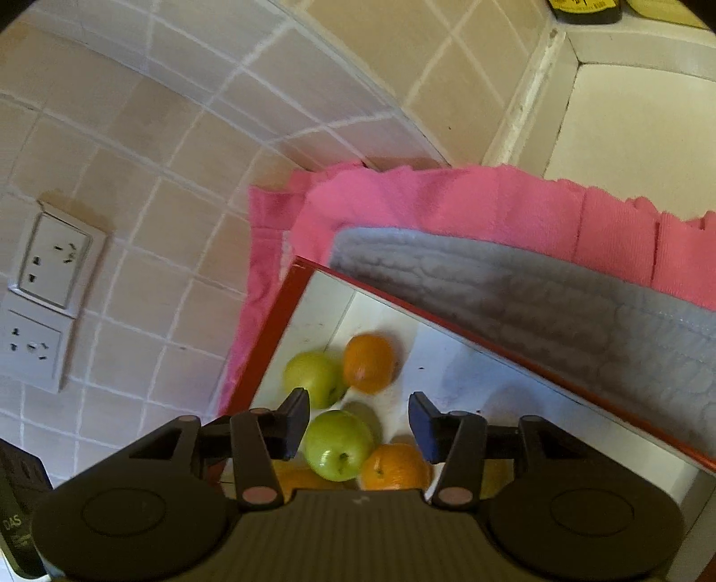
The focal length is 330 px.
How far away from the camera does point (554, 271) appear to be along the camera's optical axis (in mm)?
156

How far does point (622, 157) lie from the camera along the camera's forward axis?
0.582 feet

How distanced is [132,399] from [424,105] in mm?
367

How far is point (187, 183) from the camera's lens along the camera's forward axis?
0.261 meters

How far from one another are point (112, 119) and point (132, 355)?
225mm

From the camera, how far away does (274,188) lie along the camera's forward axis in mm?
311

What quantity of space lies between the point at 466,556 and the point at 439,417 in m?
0.060

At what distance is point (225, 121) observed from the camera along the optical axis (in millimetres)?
258

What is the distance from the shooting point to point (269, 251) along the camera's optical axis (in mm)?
321

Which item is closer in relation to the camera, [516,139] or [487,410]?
[487,410]

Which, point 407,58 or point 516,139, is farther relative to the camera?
point 516,139

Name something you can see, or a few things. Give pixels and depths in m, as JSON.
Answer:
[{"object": "green apple", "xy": [339, 446], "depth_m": 0.196}, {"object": "red-rimmed box", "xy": [264, 340], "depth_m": 0.252}]

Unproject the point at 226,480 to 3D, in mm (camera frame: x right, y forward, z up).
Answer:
(-110, 241, -134)

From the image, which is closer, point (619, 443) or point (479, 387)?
point (619, 443)

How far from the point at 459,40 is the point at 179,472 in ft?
0.806

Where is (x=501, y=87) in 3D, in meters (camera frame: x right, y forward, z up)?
(0.101, 0.184, 0.164)

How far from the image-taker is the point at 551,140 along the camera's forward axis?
21.8 centimetres

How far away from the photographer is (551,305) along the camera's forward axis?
157 mm
